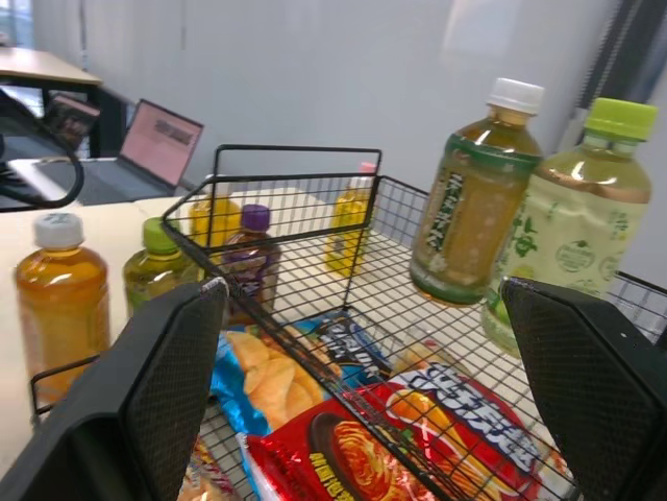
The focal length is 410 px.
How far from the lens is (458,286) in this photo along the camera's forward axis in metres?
0.271

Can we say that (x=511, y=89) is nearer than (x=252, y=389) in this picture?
Yes

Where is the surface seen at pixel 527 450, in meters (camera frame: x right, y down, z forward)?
(0.128, 0.132, 0.270)

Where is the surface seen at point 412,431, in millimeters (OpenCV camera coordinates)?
(48, 113, 258)

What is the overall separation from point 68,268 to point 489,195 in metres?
0.296

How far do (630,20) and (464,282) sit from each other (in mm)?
608

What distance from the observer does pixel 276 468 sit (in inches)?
9.24

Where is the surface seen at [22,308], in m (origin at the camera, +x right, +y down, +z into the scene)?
(-0.228, 0.039, 0.291)

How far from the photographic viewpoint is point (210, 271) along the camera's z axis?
225mm

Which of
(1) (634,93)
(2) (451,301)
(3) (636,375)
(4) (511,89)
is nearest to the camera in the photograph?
(3) (636,375)

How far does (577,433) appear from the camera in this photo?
7.3cm

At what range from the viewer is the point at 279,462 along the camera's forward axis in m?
0.235

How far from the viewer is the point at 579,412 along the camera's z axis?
7.2cm

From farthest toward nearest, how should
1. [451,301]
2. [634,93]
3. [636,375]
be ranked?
[634,93] > [451,301] > [636,375]

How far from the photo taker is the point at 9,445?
29.3 centimetres

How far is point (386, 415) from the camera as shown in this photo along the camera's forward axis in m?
0.269

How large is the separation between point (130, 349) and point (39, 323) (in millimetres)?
294

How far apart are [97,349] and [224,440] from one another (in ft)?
0.419

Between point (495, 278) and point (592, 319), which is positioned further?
point (495, 278)

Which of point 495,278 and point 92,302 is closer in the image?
point 495,278

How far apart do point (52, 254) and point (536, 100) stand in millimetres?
339

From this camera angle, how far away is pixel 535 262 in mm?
225

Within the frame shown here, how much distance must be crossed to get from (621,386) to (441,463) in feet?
0.694
